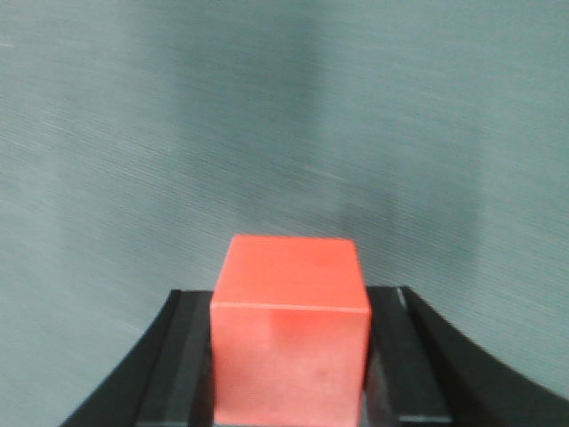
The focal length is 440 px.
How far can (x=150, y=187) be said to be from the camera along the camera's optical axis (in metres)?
0.18

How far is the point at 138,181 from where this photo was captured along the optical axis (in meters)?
0.18

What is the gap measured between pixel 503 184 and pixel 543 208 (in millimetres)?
17

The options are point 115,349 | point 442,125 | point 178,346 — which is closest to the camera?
point 178,346

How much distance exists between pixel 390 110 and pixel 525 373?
0.12 meters

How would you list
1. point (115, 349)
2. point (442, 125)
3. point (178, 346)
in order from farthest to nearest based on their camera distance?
point (115, 349)
point (442, 125)
point (178, 346)

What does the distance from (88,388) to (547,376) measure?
0.19 m

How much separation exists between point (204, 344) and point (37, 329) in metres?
0.14

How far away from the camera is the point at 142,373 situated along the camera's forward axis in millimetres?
82

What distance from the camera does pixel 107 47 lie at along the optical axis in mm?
178

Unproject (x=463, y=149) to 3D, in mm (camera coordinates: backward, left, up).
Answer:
(-169, -68, 19)

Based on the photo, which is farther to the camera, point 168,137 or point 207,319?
point 168,137

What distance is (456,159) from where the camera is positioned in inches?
6.67

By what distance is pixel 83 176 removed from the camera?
184 mm

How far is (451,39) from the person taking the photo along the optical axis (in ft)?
0.55

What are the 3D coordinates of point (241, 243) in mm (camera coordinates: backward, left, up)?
(-118, 12, -12)

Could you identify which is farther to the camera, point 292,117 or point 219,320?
point 292,117

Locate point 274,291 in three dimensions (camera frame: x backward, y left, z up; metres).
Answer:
(-0.099, 0.002, -0.021)

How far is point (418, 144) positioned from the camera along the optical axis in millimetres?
170

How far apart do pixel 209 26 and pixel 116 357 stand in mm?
144

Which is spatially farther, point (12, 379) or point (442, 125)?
point (12, 379)

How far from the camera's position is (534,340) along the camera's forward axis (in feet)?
0.57

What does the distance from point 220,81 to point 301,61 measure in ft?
0.11
